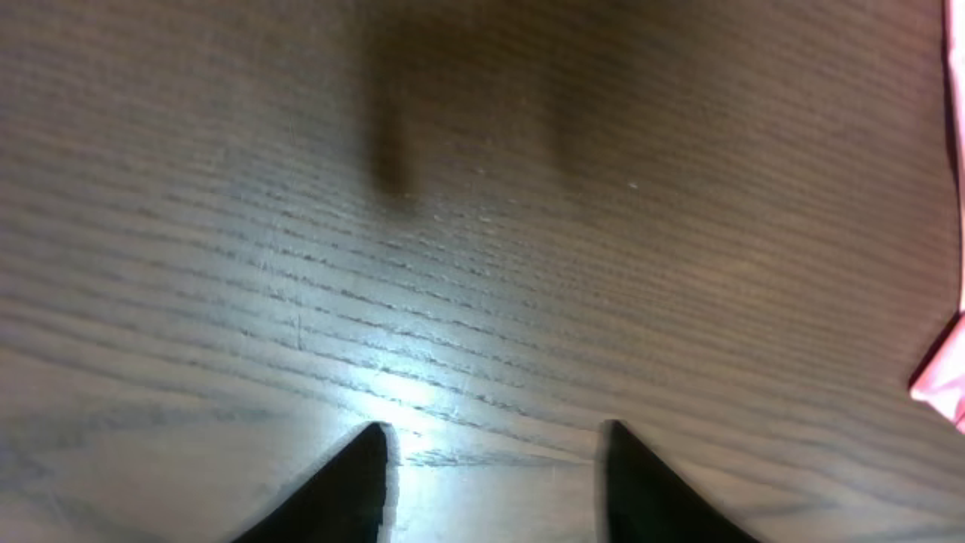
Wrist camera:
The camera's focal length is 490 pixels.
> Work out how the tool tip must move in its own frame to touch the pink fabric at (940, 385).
right: 17.5cm, down: 4.9cm, forward: 7.9cm
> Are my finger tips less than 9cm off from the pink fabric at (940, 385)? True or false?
false
